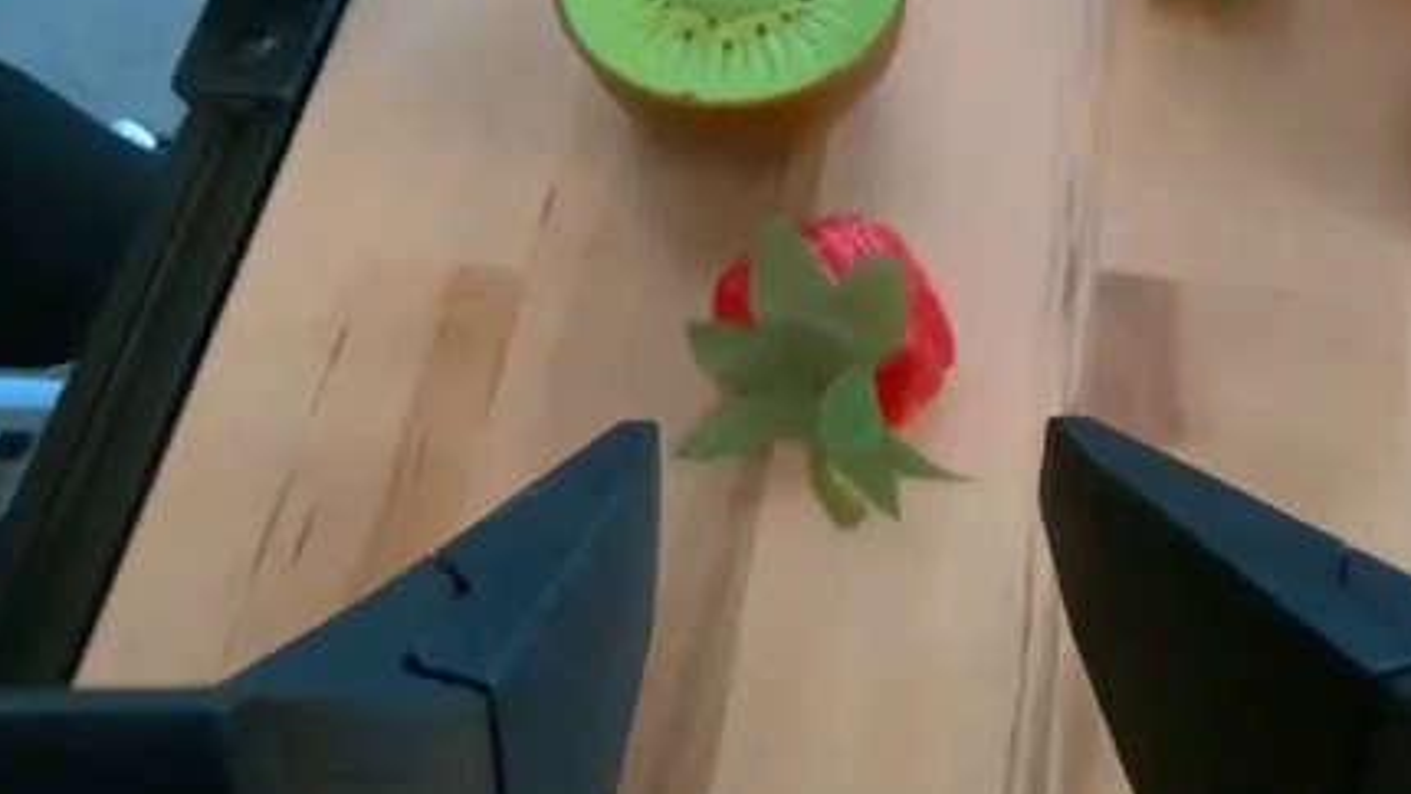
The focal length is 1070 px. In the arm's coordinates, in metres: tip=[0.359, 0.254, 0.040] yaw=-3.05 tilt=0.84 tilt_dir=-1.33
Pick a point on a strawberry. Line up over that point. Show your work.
Strawberry: at (825, 339)
Spot straight below the gripper: (894, 543)
Gap right in the picture ≈ -0.005 m
Gap up in the picture ≈ 0.019 m
Picture right, in the arm's axes = (cos(yaw), sin(yaw)) = (cos(-3.05), sin(-3.05)) = (-0.996, -0.091)
Picture up, in the arm's axes = (-sin(yaw), cos(yaw)) = (0.091, -0.996)
Move = gap right * picture right + gap up * picture up = -0.005 * (-0.996, -0.091) + 0.019 * (0.091, -0.996) = (0.007, -0.018) m
Target = tip + move = (0.359, 0.254) + (0.007, -0.018) = (0.366, 0.236) m
Distance to move = sqrt(0.007^2 + (-0.018)^2) = 0.019 m
Lined up already (within 0.02 m)? 0.019 < 0.02, so yes
